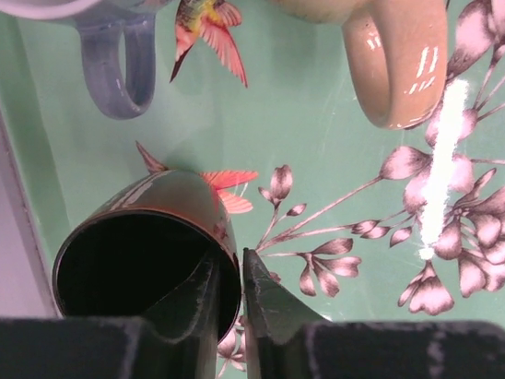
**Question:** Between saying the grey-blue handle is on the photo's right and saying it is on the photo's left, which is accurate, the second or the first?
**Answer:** the second

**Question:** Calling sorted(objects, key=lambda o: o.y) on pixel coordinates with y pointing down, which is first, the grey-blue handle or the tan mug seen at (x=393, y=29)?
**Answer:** the tan mug

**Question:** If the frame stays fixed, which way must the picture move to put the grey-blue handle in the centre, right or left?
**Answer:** right

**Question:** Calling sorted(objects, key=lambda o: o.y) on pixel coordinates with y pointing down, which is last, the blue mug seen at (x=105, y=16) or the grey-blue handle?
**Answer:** the grey-blue handle

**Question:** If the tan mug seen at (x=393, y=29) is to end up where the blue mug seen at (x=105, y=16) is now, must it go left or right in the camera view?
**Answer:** left

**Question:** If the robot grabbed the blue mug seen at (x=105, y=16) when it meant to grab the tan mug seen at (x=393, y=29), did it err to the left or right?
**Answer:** left

